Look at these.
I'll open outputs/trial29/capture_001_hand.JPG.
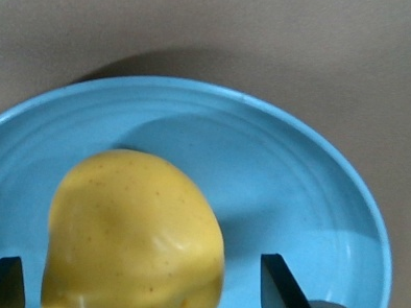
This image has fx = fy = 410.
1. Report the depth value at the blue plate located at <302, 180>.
17.1 cm.
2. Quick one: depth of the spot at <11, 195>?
17.0 cm.
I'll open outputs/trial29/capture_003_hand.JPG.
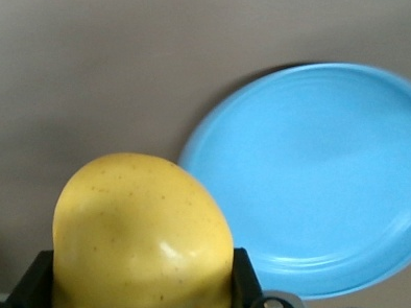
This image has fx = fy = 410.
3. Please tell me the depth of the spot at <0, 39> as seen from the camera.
27.3 cm.
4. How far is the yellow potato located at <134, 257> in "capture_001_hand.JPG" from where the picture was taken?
13.2 cm.
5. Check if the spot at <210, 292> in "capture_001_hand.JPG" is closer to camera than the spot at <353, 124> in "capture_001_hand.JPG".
Yes.
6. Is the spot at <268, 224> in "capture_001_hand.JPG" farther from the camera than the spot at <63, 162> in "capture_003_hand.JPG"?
No.
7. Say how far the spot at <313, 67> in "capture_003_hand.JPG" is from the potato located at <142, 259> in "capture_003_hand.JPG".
19.5 cm.
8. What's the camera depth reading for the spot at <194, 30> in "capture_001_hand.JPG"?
15.5 cm.
